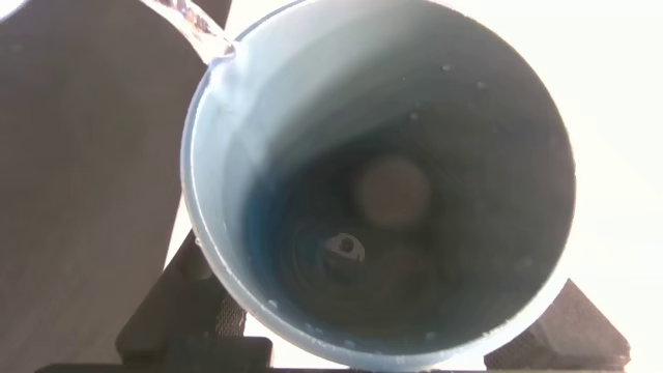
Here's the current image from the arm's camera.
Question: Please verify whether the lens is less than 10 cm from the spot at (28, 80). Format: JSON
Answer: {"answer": false}

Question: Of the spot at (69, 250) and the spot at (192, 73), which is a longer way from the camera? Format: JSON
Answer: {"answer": "spot at (192, 73)"}

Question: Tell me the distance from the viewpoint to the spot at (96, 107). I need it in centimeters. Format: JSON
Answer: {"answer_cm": 24.3}

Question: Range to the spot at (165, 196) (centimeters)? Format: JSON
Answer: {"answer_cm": 39.3}

